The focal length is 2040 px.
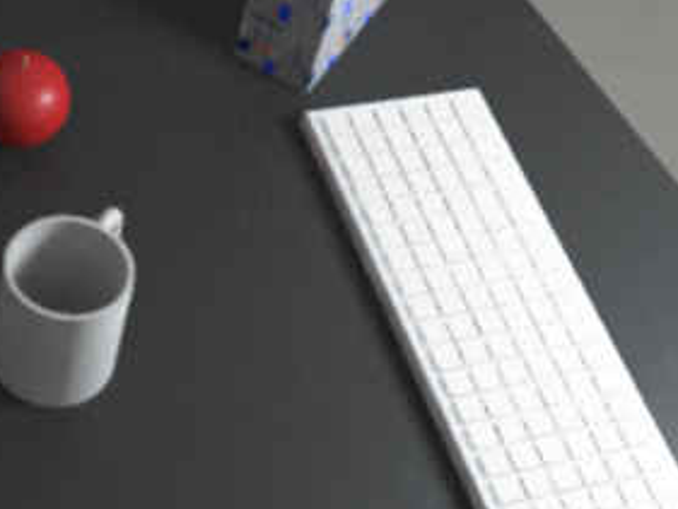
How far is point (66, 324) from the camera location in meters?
1.119

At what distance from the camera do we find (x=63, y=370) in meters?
1.153

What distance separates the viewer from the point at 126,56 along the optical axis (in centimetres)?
136.3

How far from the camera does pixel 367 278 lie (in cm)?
129.1

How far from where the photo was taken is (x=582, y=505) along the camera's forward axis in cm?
119.9

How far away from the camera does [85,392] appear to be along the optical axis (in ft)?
3.874

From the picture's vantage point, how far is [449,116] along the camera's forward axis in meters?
1.370

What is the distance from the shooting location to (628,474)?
1220 millimetres

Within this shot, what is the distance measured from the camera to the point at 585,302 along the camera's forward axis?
1.299 meters
